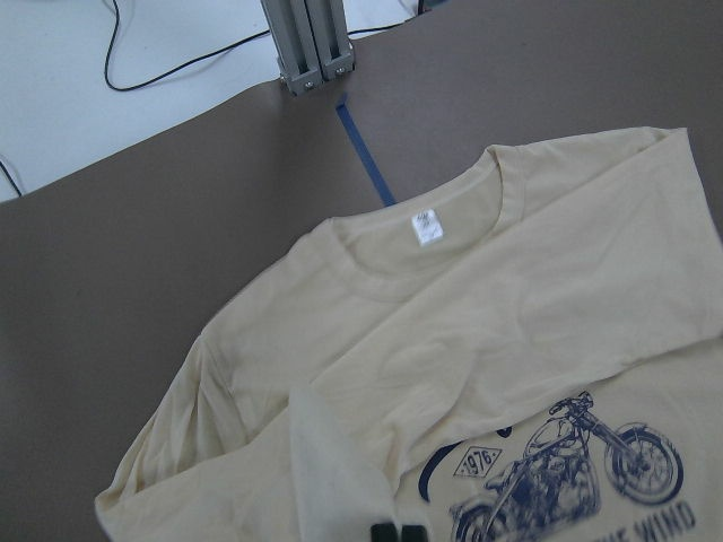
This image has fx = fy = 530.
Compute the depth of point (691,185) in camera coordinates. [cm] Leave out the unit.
43.3
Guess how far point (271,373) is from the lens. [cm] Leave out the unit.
42.2
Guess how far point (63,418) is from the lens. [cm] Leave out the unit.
42.6
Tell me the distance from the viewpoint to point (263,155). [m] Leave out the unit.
0.482
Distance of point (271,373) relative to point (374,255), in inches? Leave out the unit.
5.0
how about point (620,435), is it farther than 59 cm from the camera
No.
